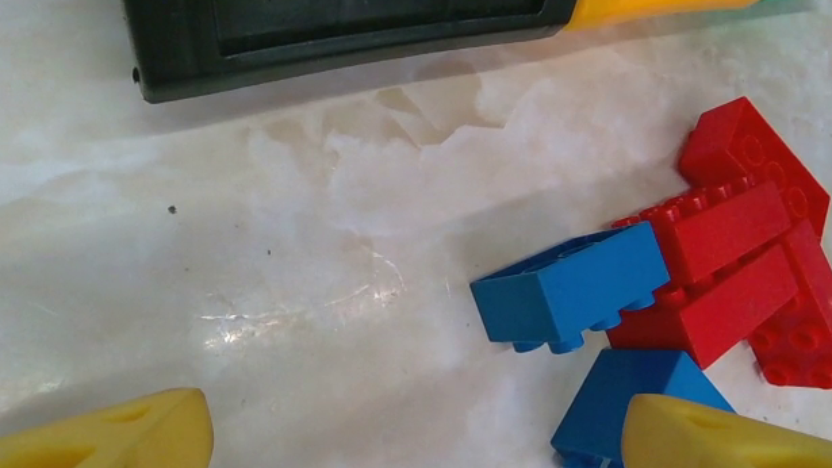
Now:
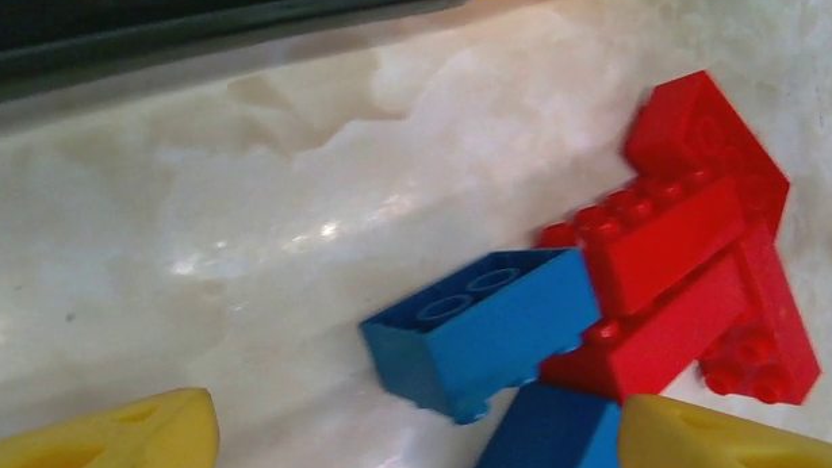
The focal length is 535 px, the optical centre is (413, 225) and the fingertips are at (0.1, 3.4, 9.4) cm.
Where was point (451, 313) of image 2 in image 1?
[549, 262]
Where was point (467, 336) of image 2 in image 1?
[565, 276]
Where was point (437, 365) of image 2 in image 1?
[541, 294]
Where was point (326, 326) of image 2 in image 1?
[446, 282]
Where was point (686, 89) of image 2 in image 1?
[730, 111]
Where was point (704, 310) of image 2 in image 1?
[757, 288]
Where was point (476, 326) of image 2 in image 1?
[571, 271]
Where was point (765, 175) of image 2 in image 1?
[806, 188]
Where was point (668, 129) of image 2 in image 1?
[716, 141]
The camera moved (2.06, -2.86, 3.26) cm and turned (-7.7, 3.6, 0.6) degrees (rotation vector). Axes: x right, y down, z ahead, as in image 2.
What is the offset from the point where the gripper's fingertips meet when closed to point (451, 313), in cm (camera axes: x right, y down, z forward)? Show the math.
In image 1: (549, 262)
Lens distortion: small
Without the rotation = (549, 262) rotated by (7.7, -3.6, -0.6) degrees = (514, 189)
Shift in y = 189 - 313 = -124 px
Pixels from centre = 189 - 225 = -36 px
Depth = (focal length * move down - pixels from centre * move ahead) / shift = (535 * (-2.86) - (-36) * 3.26) / (-124) = (-1530.1 - (-117.36)) / (-124) = -1412.74 / (-124) = 11.4 cm
Right of the camera = (x - centre x) * depth / focal length = (451 - 413) * 11.4 / 535 = 0.8 cm
Down from the camera = (y - centre y) * depth / focal length = (313 - 225) * 11.4 / 535 = 1.9 cm
Offset = (right, down, depth) - fingertips = (0.8, 1.9, 11.4) - (0.1, 3.4, 9.4) = (0.7, -1.5, 2.0) cm
Is that point where the fingertips would close? no
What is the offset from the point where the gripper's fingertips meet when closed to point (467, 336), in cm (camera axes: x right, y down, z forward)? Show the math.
In image 1: (565, 276)
Lens distortion: small
Without the rotation = (565, 276) rotated by (7.7, -3.6, -0.6) degrees = (529, 202)
Shift in y = 202 - 336 = -134 px
Pixels from centre = 202 - 225 = -23 px
Depth = (focal length * move down - pixels from centre * move ahead) / shift = (535 * (-2.86) - (-23) * 3.26) / (-134) = (-1530.1 - (-74.98)) / (-134) = -1455.12 / (-134) = 10.9 cm
Right of the camera = (x - centre x) * depth / focal length = (467 - 413) * 10.9 / 535 = 1.1 cm
Down from the camera = (y - centre y) * depth / focal length = (336 - 225) * 10.9 / 535 = 2.3 cm
Offset = (right, down, depth) - fingertips = (1.1, 2.3, 10.9) - (0.1, 3.4, 9.4) = (1.0, -1.1, 1.5) cm
Is that point where the fingertips would close? no
